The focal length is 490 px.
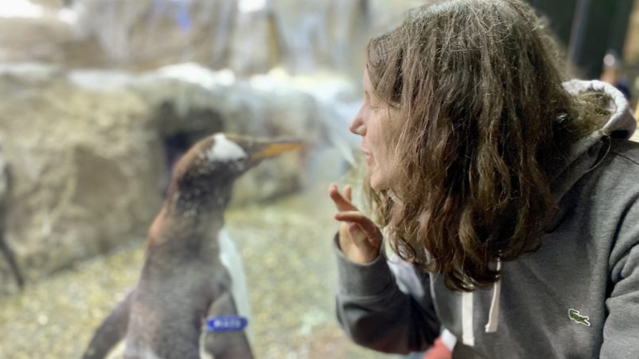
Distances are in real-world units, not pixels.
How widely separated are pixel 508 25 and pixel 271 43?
1.78 m

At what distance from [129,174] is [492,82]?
132cm

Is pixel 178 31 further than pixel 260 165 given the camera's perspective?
Yes

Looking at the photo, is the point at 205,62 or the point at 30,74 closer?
the point at 30,74

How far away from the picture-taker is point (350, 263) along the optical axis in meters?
0.82

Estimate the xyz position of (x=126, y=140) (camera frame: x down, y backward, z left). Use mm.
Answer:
(-127, -1592, 622)

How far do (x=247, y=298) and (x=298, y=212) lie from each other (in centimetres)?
56

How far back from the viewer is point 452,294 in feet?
2.72

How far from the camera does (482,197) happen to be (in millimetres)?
566

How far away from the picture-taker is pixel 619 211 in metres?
0.57

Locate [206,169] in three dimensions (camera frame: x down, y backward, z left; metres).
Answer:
(-0.02, -0.90, 0.21)

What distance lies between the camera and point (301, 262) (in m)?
1.57

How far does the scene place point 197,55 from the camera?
85.3 inches

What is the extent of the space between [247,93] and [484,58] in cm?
119

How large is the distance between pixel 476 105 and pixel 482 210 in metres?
0.12

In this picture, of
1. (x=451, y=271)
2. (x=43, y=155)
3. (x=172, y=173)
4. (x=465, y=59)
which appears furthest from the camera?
(x=43, y=155)

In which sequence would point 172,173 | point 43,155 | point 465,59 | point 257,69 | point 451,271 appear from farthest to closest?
point 257,69, point 43,155, point 172,173, point 451,271, point 465,59

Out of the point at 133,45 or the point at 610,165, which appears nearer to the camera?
the point at 610,165

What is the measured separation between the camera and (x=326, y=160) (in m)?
1.20

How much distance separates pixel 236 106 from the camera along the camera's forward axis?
5.02 feet

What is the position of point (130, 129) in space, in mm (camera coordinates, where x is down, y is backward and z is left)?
(-160, -1588, 608)

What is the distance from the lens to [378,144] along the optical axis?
64 centimetres

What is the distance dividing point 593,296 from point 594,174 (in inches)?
6.0
